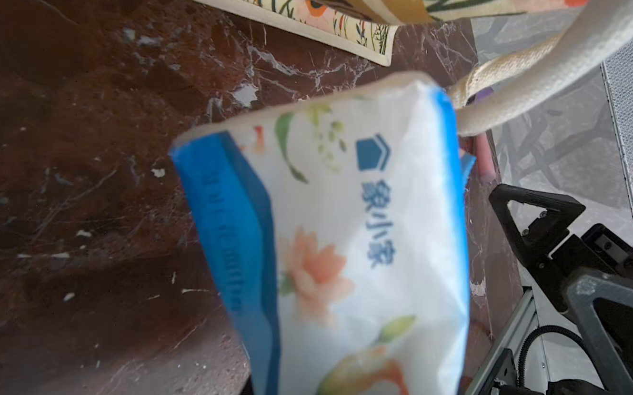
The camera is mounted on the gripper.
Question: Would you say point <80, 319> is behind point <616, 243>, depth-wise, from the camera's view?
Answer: No.

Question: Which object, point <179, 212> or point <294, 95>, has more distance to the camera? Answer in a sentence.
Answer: Point <294, 95> is further.

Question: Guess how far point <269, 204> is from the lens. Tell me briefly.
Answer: Somewhere near 6.1 centimetres.

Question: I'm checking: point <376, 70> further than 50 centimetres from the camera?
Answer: No.

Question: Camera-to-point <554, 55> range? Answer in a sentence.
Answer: Point <554, 55> sits about 9.0 centimetres away.

